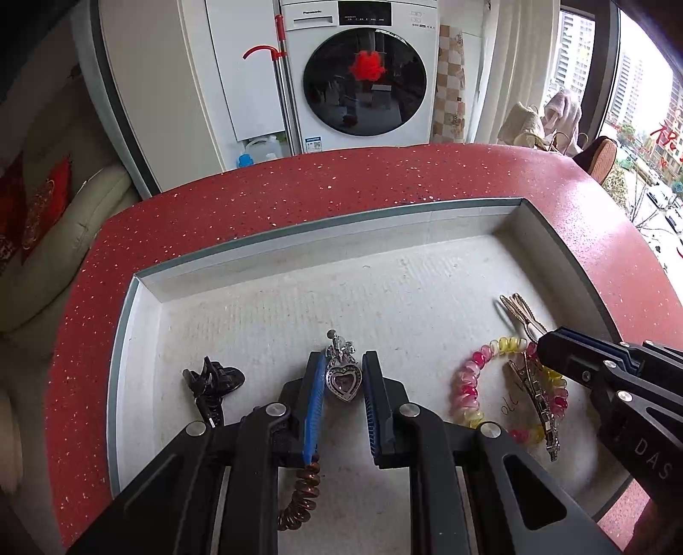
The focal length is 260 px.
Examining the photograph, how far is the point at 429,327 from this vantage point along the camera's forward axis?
14.4 centimetres

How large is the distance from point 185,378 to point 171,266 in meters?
0.071

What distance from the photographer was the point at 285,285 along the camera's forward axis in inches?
6.51

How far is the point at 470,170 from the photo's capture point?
246 mm

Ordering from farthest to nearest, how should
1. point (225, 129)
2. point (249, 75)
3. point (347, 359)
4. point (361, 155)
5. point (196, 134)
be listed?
point (225, 129), point (249, 75), point (196, 134), point (361, 155), point (347, 359)

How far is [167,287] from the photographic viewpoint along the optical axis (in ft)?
0.500

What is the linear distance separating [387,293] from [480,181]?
0.183m

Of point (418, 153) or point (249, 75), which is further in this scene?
point (249, 75)

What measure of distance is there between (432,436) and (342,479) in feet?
0.208

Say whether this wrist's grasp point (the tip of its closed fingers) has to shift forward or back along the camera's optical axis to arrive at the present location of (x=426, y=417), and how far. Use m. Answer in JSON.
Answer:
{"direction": "back", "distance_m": 0.057}

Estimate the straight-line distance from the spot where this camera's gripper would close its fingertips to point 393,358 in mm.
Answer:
27

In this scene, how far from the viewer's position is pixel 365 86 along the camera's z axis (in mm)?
805

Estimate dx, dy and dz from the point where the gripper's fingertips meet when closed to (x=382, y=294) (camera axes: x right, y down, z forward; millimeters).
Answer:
(23, -33, 27)

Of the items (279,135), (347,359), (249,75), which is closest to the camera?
(347,359)

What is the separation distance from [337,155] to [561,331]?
271mm

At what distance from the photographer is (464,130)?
1039mm

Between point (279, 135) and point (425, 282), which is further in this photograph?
point (279, 135)

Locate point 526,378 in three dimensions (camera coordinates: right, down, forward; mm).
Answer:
(99, 47, 113)

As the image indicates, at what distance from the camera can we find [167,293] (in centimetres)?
15.7

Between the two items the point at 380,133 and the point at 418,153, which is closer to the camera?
the point at 418,153

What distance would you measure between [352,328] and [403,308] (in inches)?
1.28

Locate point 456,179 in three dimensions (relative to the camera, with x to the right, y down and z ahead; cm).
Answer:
(11.5, -11.5, 23.5)

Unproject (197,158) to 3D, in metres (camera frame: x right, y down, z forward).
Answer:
(-0.476, -0.434, 0.679)

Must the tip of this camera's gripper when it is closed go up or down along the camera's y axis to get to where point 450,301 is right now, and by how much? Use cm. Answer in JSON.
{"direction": "up", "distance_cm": 2.9}

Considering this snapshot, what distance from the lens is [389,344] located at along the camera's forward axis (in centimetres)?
14.0

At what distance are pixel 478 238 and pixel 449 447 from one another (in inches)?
6.54

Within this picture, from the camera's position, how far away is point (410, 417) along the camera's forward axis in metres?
0.075
